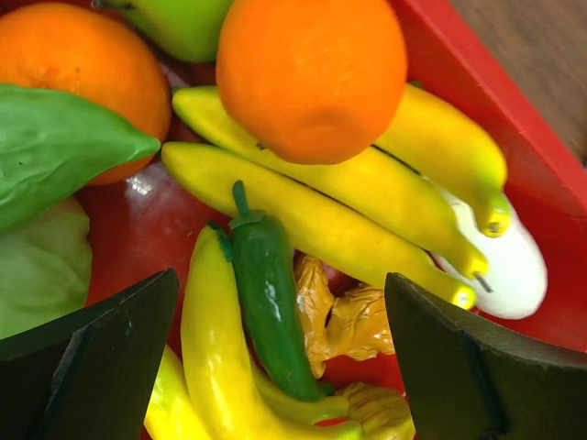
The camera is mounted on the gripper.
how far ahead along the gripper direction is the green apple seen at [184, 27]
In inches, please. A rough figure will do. 3
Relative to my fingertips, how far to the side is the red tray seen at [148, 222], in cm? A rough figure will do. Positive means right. -8
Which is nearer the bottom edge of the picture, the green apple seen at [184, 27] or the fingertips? the fingertips
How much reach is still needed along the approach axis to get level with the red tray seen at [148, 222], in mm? 64
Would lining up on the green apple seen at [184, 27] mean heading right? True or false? false
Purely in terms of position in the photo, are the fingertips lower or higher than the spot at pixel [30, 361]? higher
